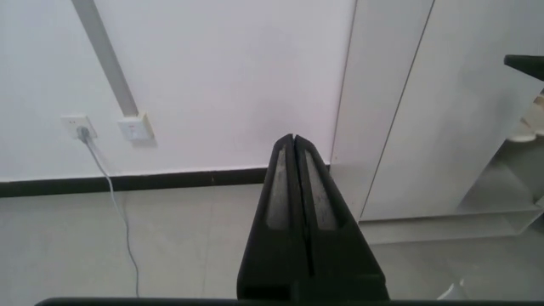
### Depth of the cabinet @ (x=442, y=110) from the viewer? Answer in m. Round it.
0.42

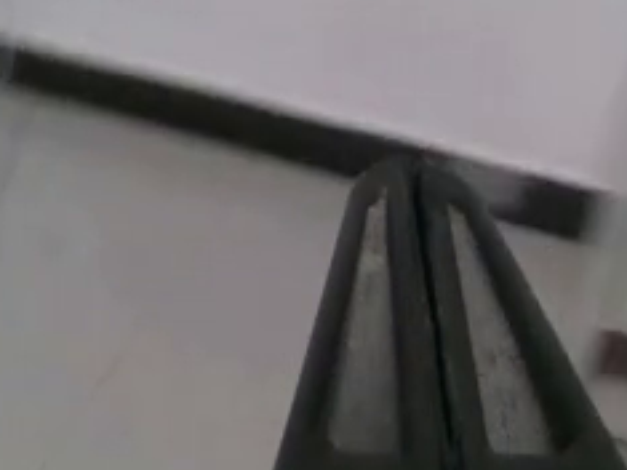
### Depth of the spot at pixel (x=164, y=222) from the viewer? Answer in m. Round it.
0.80

